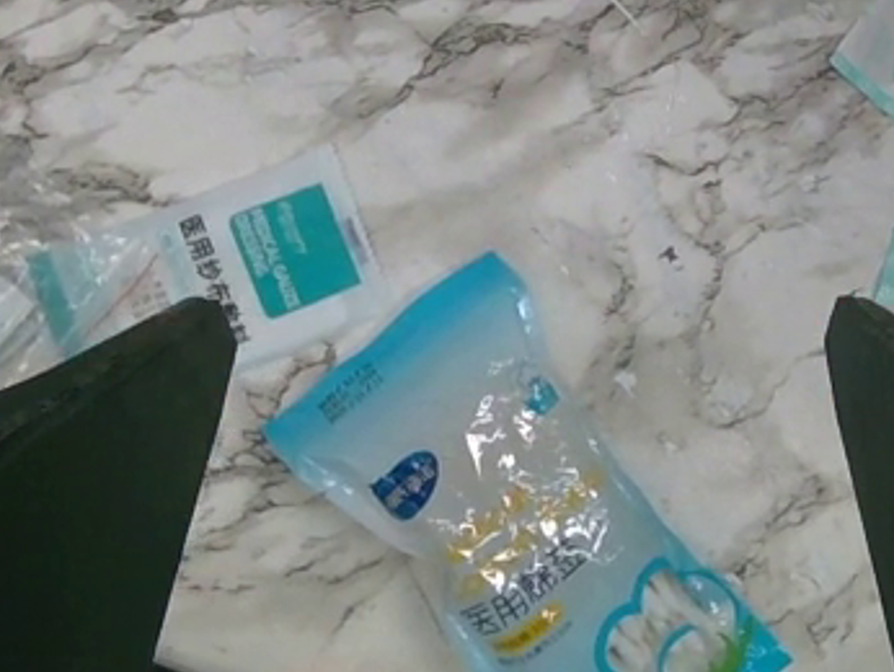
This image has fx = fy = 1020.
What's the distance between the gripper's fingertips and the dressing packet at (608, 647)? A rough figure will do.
8 in
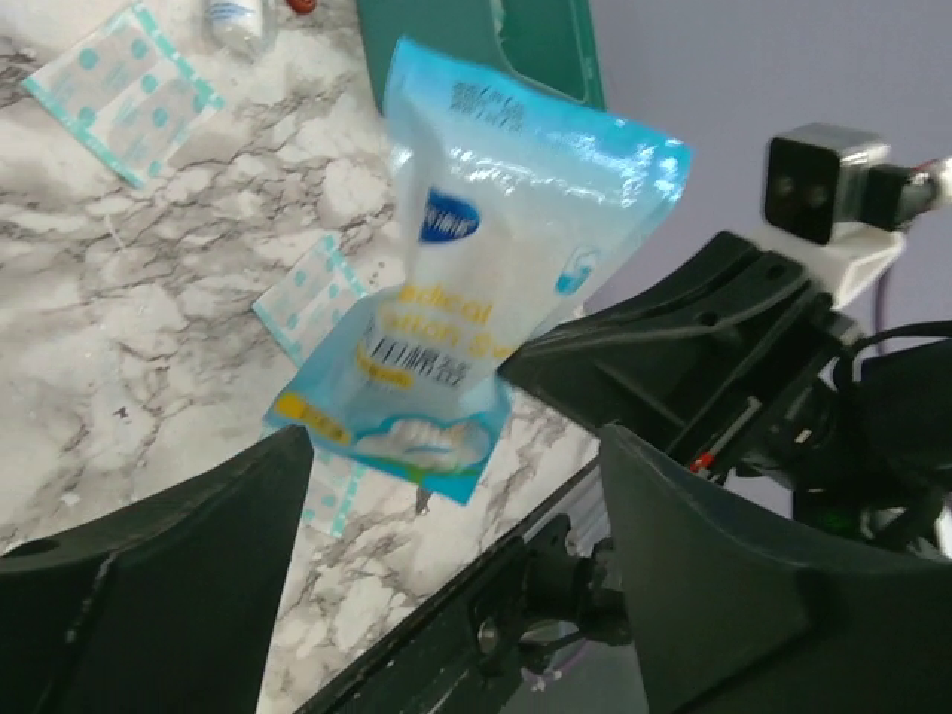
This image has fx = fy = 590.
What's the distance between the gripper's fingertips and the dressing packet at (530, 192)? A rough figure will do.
3 in
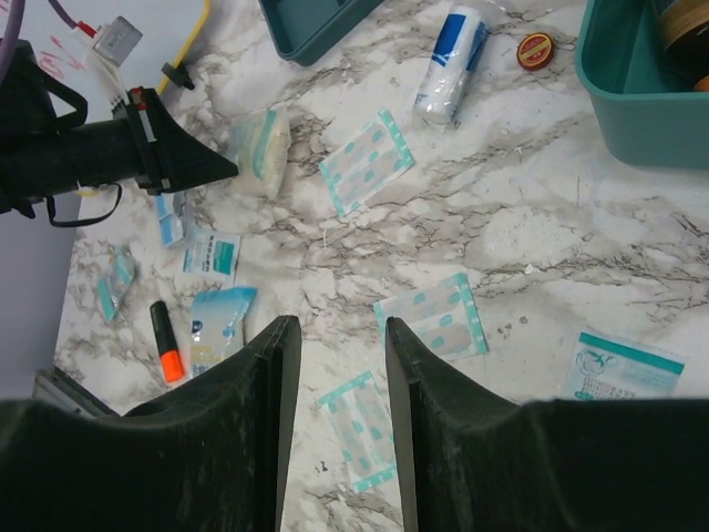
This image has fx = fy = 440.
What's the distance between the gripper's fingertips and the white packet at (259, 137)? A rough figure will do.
14 in
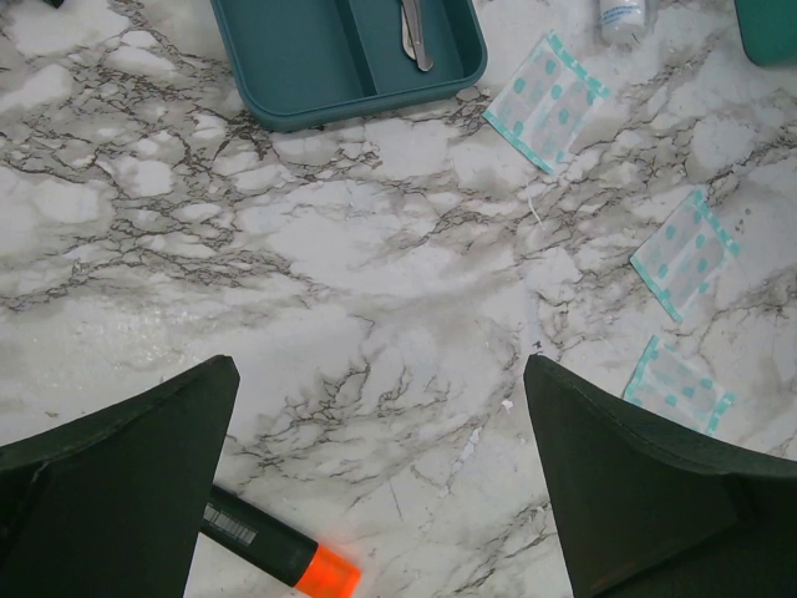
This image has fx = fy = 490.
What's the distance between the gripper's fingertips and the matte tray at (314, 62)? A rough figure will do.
9 in
